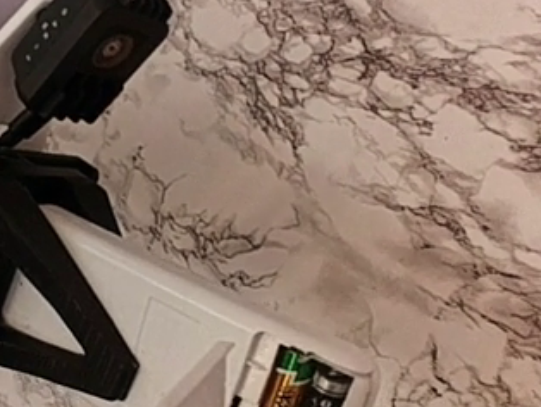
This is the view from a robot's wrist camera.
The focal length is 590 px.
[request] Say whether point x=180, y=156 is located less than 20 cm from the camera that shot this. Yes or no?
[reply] No
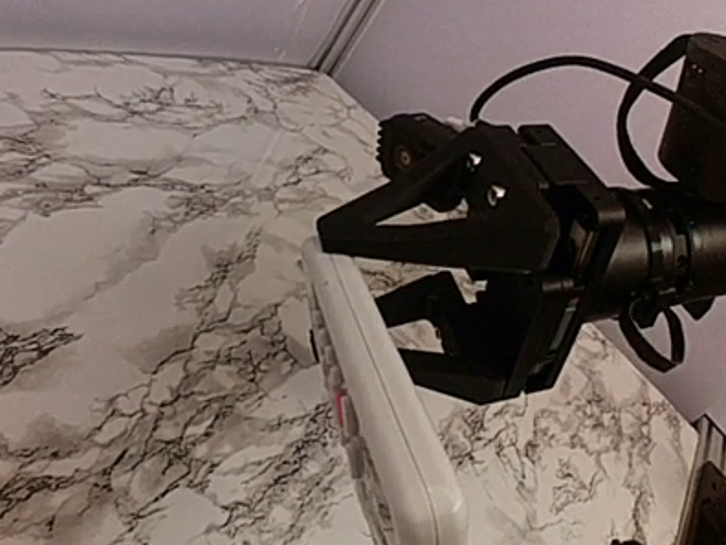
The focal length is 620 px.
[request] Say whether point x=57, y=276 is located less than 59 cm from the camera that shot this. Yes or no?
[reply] Yes
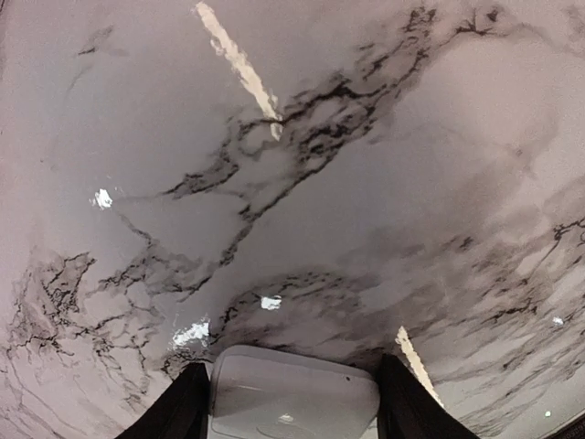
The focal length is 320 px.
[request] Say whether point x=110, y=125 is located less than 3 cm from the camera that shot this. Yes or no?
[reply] No
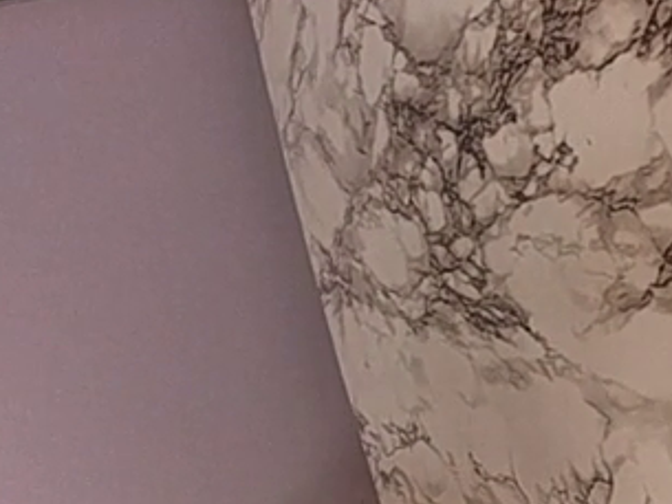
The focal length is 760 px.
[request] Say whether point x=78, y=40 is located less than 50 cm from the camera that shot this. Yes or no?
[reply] No
